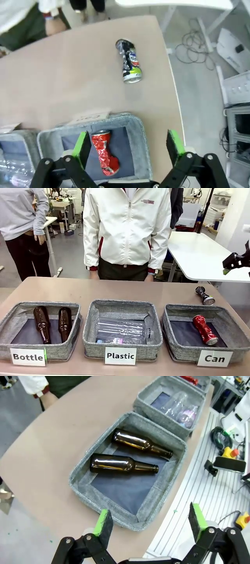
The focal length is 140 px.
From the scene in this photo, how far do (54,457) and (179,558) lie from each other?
588 mm

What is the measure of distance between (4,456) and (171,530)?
71.9 cm

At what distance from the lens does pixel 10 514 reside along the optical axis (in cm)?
105.1

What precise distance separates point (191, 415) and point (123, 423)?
0.896 feet

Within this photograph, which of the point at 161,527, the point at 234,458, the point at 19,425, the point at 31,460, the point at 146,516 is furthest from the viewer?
the point at 19,425

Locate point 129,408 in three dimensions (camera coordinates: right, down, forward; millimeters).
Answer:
(18, -254, 530)

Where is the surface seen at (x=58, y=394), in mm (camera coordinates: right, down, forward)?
(-355, -413, 619)

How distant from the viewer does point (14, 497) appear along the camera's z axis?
3.702ft

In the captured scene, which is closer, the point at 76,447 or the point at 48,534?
the point at 76,447

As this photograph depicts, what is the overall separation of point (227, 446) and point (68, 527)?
0.90 metres

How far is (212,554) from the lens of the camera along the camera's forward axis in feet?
1.13

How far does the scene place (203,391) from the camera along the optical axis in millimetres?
521

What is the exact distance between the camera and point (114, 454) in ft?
1.43

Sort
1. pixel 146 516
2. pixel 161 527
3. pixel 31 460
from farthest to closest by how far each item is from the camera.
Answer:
pixel 161 527, pixel 31 460, pixel 146 516

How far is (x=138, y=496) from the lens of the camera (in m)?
0.40

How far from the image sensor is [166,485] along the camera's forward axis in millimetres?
401

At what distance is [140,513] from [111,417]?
0.35 metres

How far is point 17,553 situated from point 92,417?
1.42 metres

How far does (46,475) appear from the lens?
1.300 feet

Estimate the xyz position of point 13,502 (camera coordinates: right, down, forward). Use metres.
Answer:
(-1.139, 0.307, 1.105)

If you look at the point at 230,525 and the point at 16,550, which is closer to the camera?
the point at 230,525

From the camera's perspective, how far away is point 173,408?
1.584 feet

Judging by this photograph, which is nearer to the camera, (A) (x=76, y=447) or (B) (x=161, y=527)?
(A) (x=76, y=447)
